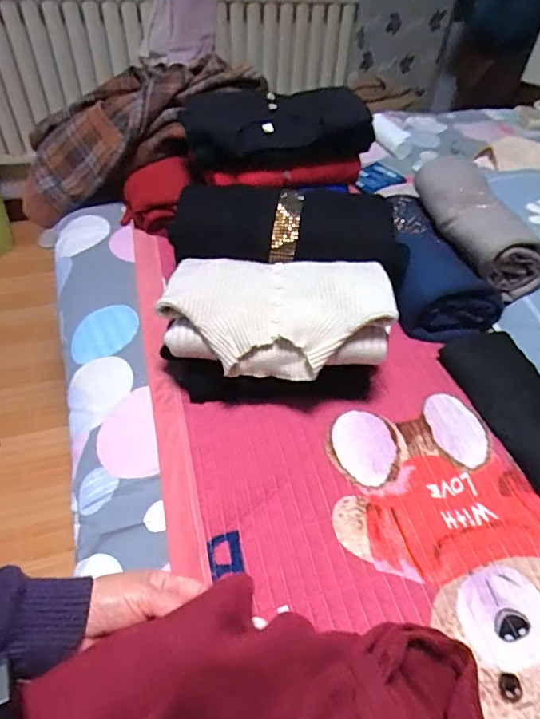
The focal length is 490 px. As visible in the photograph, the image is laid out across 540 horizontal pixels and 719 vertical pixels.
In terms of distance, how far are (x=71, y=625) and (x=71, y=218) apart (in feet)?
2.34

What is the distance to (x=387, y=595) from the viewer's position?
0.45 meters

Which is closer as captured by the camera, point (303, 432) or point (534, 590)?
point (534, 590)

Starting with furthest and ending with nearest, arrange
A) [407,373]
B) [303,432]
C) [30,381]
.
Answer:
[30,381], [407,373], [303,432]

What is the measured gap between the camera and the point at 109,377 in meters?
0.62

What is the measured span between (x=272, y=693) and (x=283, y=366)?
1.016 ft

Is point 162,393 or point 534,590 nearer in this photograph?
point 534,590

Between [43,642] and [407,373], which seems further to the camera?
[407,373]

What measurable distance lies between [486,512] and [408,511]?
0.279 ft

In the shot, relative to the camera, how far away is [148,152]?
806 millimetres

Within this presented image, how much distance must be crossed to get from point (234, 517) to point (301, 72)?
1949 mm

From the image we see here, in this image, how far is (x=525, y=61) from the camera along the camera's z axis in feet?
5.17

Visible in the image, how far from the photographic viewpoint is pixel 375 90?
200.8 cm

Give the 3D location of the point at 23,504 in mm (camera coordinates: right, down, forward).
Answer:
(-627, 371, 1244)

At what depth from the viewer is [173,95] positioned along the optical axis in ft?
2.60

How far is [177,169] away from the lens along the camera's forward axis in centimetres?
82.2

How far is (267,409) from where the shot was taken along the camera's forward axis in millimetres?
590

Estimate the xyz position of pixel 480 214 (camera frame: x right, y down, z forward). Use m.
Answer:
(0.292, -0.201, 0.672)

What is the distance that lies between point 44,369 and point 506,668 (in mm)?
1500

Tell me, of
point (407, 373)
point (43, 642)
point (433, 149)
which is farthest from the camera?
point (433, 149)

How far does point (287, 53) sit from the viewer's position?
1.86 m

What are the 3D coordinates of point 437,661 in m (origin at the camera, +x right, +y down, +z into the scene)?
(0.131, 0.236, 0.370)

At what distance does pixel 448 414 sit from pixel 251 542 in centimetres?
27.8
